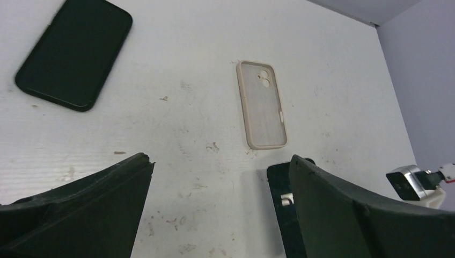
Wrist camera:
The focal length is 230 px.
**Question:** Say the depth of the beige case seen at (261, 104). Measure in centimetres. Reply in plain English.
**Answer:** From where the picture was taken, the beige case seen at (261, 104) is about 39.4 centimetres away.

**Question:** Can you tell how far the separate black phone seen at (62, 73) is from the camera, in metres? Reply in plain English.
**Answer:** Seen from the camera, the separate black phone seen at (62, 73) lies at a depth of 0.255 metres.

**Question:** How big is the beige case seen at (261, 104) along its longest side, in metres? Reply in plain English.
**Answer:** The longest measurement of the beige case seen at (261, 104) is around 0.155 metres.

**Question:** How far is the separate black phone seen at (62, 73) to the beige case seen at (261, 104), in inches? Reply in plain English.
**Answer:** The 3D distance between the separate black phone seen at (62, 73) and the beige case seen at (261, 104) comes to 11.0 inches.

